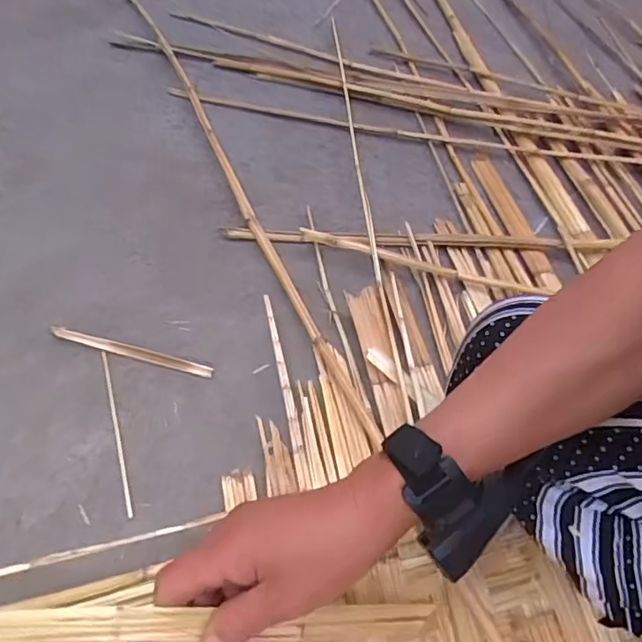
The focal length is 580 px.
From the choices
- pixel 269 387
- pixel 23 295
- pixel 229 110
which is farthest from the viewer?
pixel 229 110

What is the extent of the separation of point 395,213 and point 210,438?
30.7 cm

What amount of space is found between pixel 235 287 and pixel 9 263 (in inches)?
8.97

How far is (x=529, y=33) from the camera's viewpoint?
812 millimetres

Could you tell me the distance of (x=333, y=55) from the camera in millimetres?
782

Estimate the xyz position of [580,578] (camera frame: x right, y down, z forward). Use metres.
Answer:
(0.167, 0.164, 0.372)

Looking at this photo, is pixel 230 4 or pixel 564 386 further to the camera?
pixel 230 4

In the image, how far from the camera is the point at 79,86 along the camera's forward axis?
73.2 cm

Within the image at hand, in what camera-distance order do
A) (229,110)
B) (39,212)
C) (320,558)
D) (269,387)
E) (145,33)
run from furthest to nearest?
(145,33) > (229,110) > (39,212) > (269,387) > (320,558)

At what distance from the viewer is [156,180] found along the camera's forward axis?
2.185ft

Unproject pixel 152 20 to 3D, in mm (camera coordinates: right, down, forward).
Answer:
(-245, -438, 834)

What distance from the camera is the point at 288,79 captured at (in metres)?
0.751

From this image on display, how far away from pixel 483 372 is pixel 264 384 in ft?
0.749

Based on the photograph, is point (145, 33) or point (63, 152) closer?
point (63, 152)

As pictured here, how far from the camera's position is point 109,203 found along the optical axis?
646 millimetres

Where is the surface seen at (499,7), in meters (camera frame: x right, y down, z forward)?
(0.276, -0.486, 0.854)

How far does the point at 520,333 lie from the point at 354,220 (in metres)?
0.310

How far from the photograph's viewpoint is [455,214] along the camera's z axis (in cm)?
63.0

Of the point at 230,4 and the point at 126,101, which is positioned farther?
the point at 230,4

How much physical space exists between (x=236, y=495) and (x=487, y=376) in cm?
23.5

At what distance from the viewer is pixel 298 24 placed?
84.3 cm

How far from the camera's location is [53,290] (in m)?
0.582

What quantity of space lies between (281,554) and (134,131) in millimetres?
567
